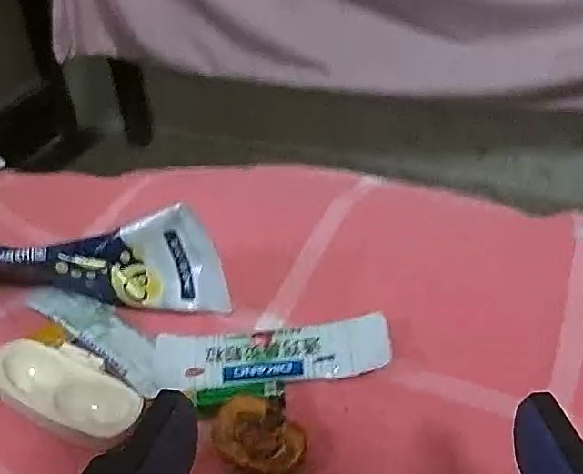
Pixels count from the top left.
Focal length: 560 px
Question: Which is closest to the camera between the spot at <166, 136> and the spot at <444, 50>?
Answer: spot at <444, 50>

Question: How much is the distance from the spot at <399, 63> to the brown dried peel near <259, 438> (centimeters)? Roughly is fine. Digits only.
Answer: 84

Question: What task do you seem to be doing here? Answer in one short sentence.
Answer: I seem to be reaching to pick up one of the small items from the pink cloth.

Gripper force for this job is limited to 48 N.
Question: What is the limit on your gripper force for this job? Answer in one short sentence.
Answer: My gripper force is limited to 48 N.

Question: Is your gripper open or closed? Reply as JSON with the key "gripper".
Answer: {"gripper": "open"}

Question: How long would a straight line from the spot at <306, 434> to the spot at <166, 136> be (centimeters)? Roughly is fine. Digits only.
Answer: 128

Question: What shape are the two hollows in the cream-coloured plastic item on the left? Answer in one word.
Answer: Round

